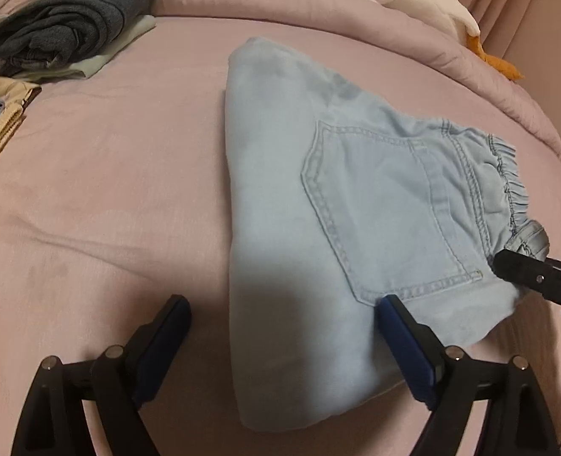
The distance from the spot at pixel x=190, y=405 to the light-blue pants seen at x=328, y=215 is 10 cm.
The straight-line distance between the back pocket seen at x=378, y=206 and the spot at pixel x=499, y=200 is 11 cm.
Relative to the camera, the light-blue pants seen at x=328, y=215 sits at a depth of 11 cm.
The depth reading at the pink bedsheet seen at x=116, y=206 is 12 cm.
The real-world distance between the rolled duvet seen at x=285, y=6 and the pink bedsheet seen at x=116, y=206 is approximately 40 cm.
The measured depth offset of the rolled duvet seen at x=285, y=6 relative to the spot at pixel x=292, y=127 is 18 cm.
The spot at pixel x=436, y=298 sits 11 cm from the camera.
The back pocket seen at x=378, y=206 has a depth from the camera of 13 cm.
